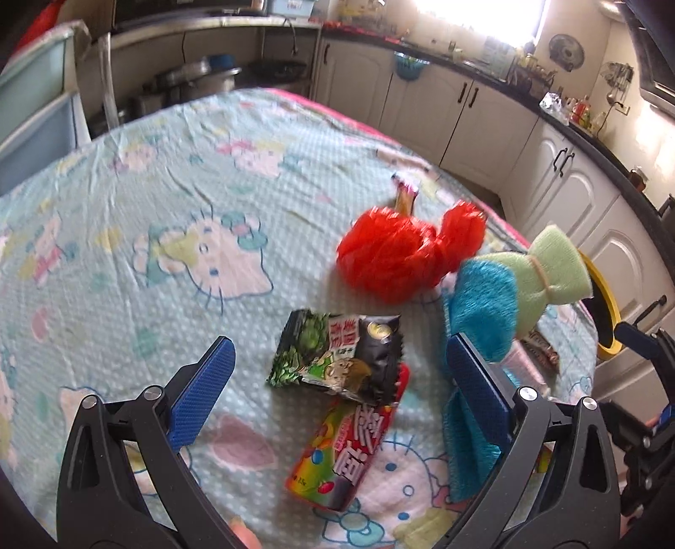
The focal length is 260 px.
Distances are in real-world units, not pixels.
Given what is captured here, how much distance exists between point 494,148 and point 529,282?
4.604 feet

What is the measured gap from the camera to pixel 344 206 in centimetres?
24.8

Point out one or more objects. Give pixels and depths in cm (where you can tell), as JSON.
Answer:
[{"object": "red mesh scrubber", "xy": [404, 253]}, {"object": "red candy wrapper", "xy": [350, 447], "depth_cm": 10.1}, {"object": "green-and-black packet", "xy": [337, 357], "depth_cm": 12.7}, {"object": "cartoon-print tablecloth", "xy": [126, 219], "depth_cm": 19.1}]

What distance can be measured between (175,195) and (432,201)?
285mm

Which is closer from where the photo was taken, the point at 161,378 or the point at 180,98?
the point at 161,378

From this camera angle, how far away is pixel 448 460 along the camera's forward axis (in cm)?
12.0

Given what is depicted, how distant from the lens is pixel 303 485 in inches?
3.46

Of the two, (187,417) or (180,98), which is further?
(180,98)

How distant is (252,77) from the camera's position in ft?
3.37

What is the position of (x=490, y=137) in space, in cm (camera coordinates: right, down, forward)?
(85.0, -72.5, 112.2)

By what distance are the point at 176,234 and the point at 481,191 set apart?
1.65m

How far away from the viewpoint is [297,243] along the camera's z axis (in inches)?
8.24

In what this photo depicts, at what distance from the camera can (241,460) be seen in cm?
10.6

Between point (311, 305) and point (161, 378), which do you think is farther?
point (311, 305)

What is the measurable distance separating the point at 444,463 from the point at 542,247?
198 mm

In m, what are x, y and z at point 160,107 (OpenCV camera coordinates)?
(-0.621, -0.567, 0.624)

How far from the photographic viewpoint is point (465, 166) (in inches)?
52.01

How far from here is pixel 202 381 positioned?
7.9cm
